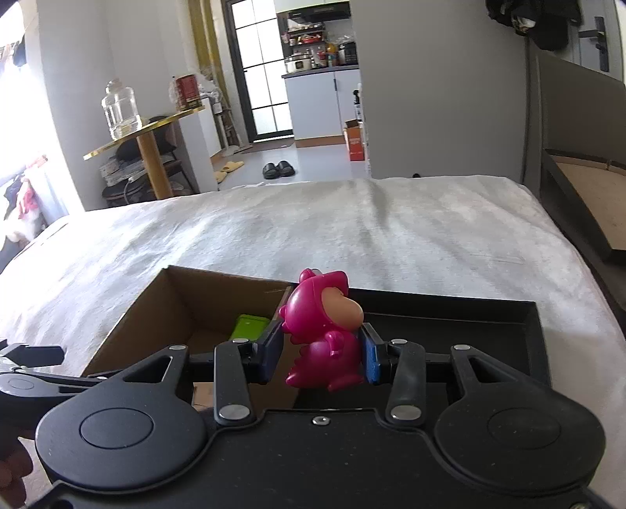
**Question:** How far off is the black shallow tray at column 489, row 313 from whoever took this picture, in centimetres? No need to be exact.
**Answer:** 26 centimetres

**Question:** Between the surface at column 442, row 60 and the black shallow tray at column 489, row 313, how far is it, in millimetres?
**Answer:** 1323 millimetres

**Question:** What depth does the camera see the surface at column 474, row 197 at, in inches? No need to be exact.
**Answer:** 19 inches

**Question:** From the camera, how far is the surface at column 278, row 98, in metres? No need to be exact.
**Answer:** 2.76 metres

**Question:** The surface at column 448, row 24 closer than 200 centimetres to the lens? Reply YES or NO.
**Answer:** YES

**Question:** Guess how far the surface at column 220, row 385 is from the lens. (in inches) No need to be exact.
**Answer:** 3 inches

